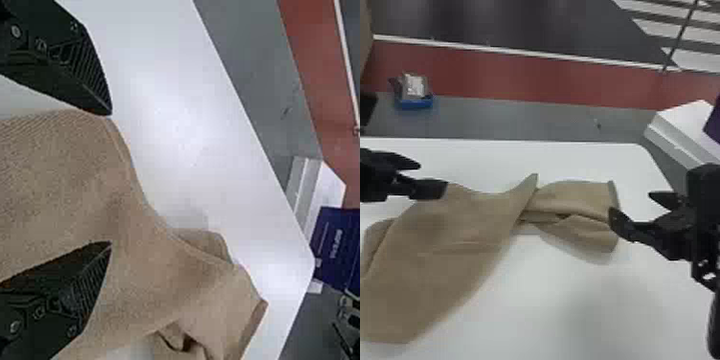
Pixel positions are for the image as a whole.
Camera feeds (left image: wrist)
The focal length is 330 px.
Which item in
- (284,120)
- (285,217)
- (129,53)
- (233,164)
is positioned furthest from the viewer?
(284,120)

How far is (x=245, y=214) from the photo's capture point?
489mm

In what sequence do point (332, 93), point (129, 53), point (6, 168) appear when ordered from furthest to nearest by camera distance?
1. point (332, 93)
2. point (129, 53)
3. point (6, 168)

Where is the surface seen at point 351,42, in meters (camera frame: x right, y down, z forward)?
(1.573, -1.270, 2.761)

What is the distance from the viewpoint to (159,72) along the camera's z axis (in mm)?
352

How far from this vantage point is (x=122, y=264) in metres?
0.30

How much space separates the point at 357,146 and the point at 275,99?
70.73 inches

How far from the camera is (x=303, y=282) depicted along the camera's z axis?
67.1cm

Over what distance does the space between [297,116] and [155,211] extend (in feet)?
6.86

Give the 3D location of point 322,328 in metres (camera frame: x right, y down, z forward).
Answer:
(1.426, 1.499, 3.091)

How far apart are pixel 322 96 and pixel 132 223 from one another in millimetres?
2520

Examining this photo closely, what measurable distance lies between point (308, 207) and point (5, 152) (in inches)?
80.84

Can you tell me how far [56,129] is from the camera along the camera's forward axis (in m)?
0.27

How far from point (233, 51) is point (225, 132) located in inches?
53.35

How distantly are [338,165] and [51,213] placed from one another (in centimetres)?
303.4

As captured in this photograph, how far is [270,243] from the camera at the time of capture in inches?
21.82

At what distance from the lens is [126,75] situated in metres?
0.33

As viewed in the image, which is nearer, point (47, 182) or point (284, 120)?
point (47, 182)

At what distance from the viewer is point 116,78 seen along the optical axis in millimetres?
319

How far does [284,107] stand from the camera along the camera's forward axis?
2.05 metres

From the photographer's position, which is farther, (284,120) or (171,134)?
(284,120)

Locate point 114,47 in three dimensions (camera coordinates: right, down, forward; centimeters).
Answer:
(-5.9, -12.4, 31.4)
